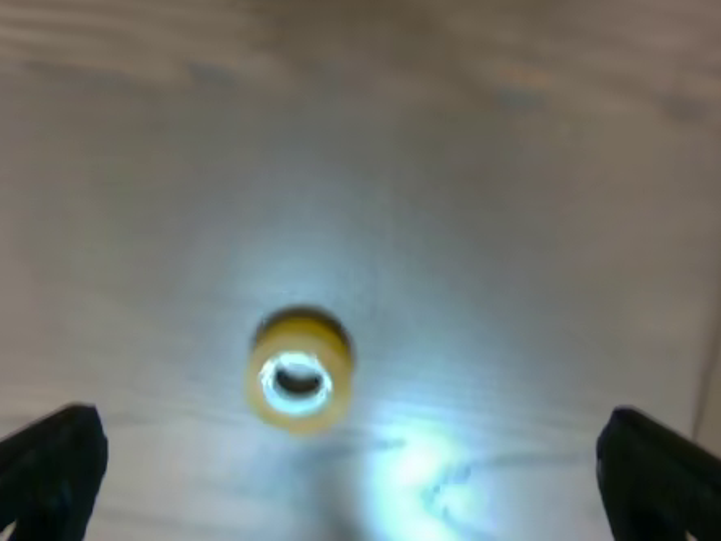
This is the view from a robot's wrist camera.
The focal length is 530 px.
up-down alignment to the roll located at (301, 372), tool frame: down by 4 inches
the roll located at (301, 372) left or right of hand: left
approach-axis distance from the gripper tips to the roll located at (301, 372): 6 inches
